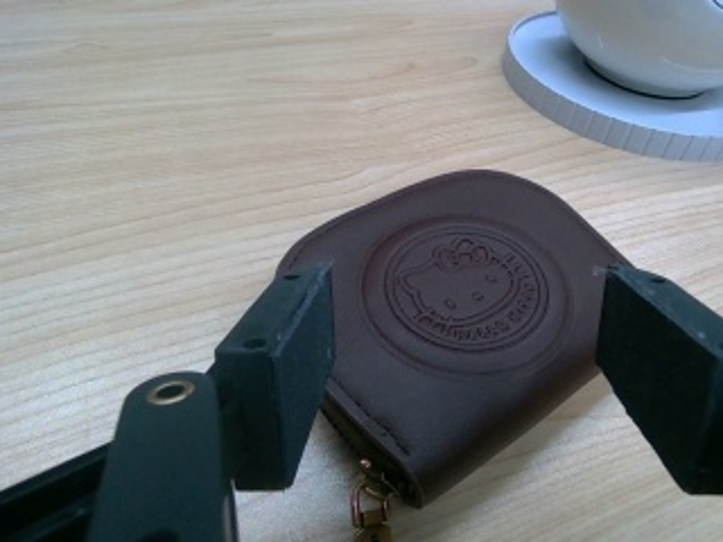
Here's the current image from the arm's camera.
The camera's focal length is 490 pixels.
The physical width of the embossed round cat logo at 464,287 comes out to 0.048 m.
